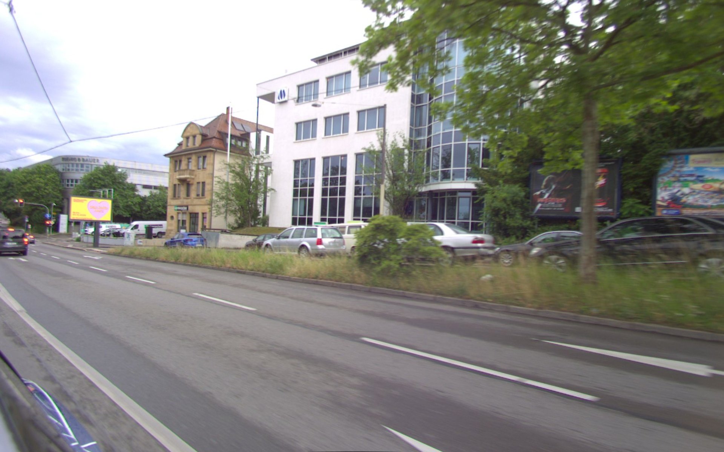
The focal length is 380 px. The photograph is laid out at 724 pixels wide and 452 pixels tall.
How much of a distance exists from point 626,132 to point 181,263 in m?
22.1

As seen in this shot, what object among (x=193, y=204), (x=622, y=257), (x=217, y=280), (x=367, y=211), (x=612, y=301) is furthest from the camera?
(x=193, y=204)

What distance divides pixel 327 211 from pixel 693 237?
26.7m

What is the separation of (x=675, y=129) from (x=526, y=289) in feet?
44.3

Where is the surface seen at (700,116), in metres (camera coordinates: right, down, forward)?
(13.67, -4.17, 14.96)

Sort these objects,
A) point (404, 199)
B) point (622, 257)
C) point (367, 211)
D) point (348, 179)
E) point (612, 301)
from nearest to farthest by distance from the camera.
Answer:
point (612, 301), point (622, 257), point (404, 199), point (348, 179), point (367, 211)

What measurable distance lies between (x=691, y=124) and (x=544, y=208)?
6.27 metres

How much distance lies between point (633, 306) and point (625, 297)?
0.26 metres

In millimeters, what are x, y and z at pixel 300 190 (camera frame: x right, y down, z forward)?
(-5054, -3063, 34233)

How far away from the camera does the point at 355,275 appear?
10923mm

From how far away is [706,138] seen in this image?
49.3ft

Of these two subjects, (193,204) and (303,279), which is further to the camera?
(193,204)

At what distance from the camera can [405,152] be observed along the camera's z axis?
2782cm

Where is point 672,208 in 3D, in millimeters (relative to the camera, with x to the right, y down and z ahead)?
(13162, -676, 15675)

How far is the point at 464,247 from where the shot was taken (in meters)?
11.1

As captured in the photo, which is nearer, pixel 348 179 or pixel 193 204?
pixel 348 179

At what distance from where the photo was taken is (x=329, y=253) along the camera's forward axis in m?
12.4

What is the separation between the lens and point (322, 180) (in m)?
33.0

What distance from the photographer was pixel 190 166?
4695cm

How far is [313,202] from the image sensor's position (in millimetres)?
37610

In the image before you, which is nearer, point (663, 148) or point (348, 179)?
point (663, 148)

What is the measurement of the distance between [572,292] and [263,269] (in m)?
10.4

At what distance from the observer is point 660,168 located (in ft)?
51.9
